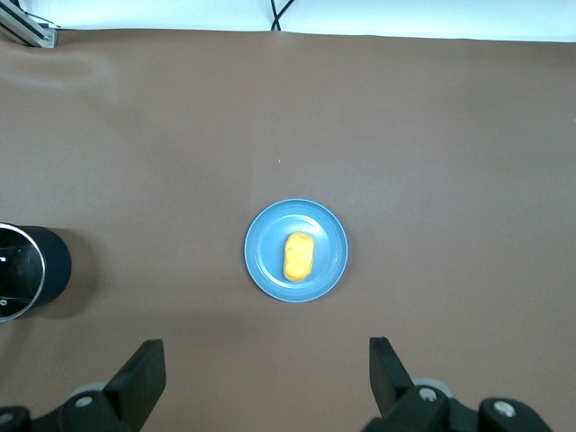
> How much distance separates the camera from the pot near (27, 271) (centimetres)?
approximately 67.9 cm
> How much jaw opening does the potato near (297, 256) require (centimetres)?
approximately 5.1 cm
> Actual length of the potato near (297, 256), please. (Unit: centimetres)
approximately 9.1 cm
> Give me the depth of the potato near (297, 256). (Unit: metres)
approximately 0.635 m
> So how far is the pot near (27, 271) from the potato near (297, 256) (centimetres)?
approximately 53.3 cm
